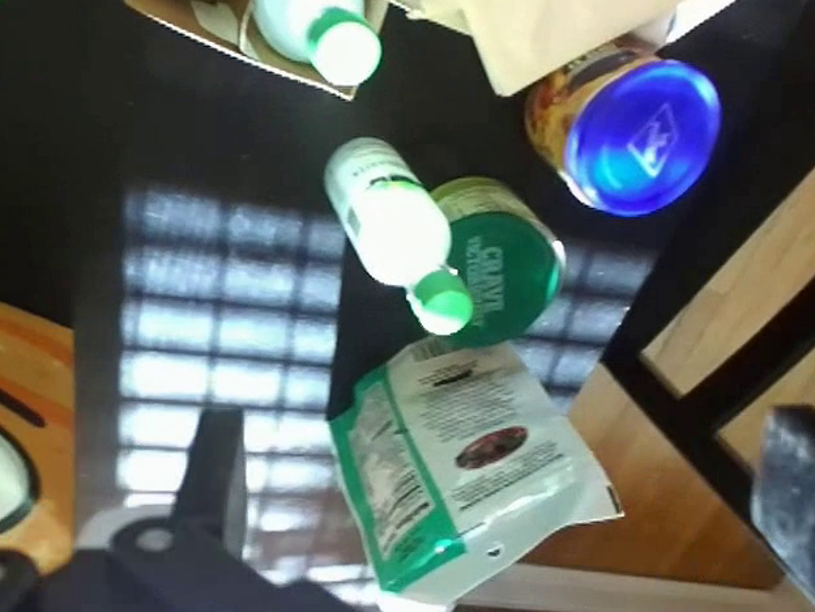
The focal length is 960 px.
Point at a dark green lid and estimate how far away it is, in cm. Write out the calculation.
Pixel: (511, 268)
Opposite edges: (504, 340), (506, 213)
Span in pixels = √((506 - 504)² + (340 - 213)²) = 127 px
True span ≈ 7.8 cm
Depth = focal length × true span / span in pixels = 960 × 7.8 / 127 = 59.0 cm
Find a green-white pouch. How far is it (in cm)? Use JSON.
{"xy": [466, 466], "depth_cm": 53.4}
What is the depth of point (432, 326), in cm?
47.7
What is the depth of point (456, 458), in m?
0.54
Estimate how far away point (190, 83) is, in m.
0.53
